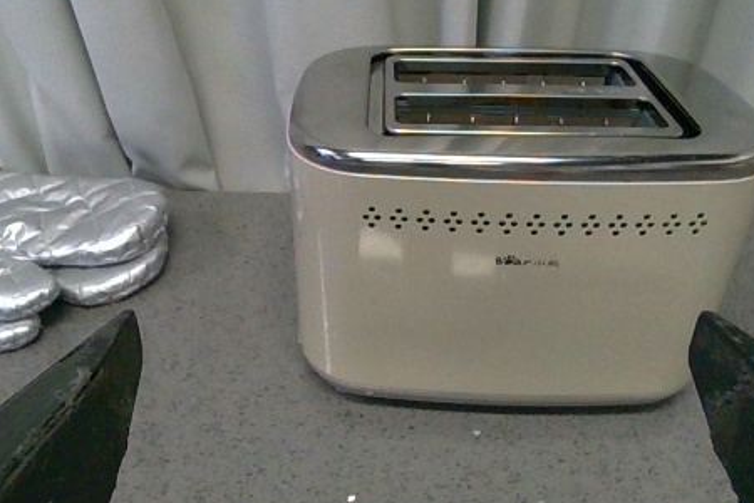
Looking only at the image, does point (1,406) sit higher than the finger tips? no
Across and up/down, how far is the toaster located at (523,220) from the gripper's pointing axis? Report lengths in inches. right by 3.0 inches; down by 4.3 inches
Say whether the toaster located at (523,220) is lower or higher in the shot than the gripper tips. higher
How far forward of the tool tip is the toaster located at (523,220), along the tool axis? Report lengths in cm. roughly 19.6 centimeters
